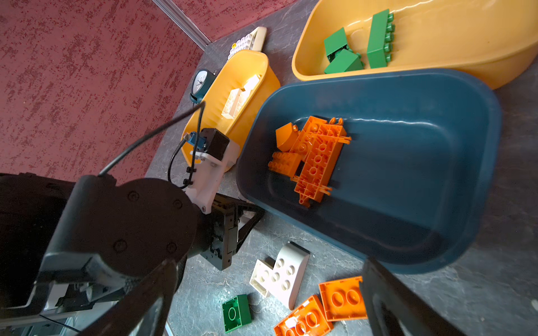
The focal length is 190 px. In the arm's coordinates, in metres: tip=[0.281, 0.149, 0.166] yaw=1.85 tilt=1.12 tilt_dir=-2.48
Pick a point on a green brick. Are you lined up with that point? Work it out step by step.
Green brick: at (382, 30)
Spot straight below the gripper: (349, 278)
Error right in the image ≈ 0.106 m
Error up in the image ≈ 0.260 m
Image right, in the arm's axes = (cos(yaw), sin(yaw)) = (cos(1.85), sin(1.85)) = (-0.276, 0.961)
Image up, in the arm's axes = (-sin(yaw), cos(yaw)) = (-0.961, -0.276)
Move = error right × image right + error up × image up = 0.106 × (-0.276, 0.961) + 0.260 × (-0.961, -0.276) = (-0.279, 0.030) m
Goal = tip + move = (0.281, 0.149) + (-0.279, 0.030) = (0.002, 0.179) m
Length of the move = √((-0.279)² + 0.030²) = 0.281 m
Lined up (within 0.02 m)? 0.281 ≥ 0.02, so no
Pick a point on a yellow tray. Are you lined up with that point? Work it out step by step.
Yellow tray: at (479, 36)
Spot straight below the gripper: (349, 278)
Error right in the image ≈ 0.181 m
Error up in the image ≈ 0.211 m
Image right, in the arm's axes = (cos(yaw), sin(yaw)) = (cos(1.85), sin(1.85)) = (-0.276, 0.961)
Image up, in the arm's axes = (-sin(yaw), cos(yaw)) = (-0.961, -0.276)
Move = error right × image right + error up × image up = 0.181 × (-0.276, 0.961) + 0.211 × (-0.961, -0.276) = (-0.253, 0.116) m
Goal = tip + move = (0.281, 0.149) + (-0.253, 0.116) = (0.028, 0.265) m
Length of the move = √((-0.253)² + 0.116²) = 0.278 m
Lined up (within 0.02 m)? 0.278 ≥ 0.02, so no
